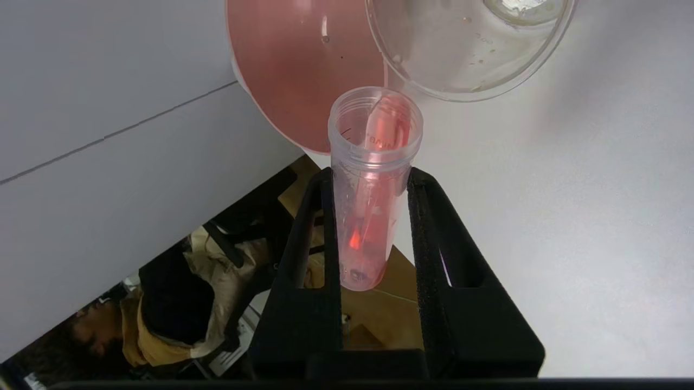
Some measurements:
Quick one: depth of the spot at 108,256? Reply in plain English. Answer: The camera sees the spot at 108,256 at a depth of 533 mm.
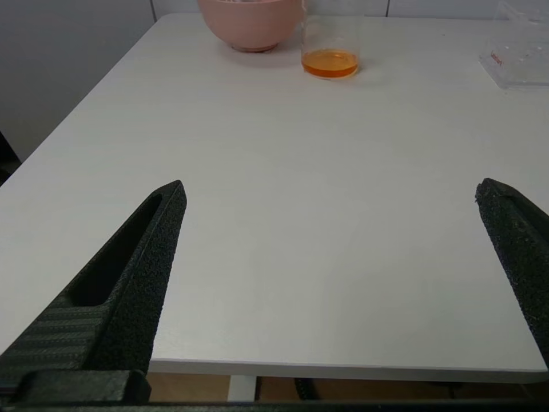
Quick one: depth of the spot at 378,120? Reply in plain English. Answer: The camera sees the spot at 378,120 at a depth of 380 mm.
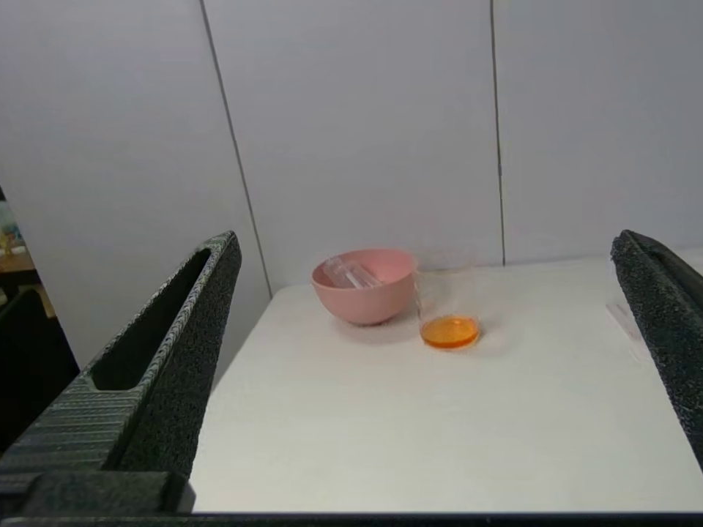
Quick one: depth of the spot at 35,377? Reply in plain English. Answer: The camera sees the spot at 35,377 at a depth of 1089 mm.
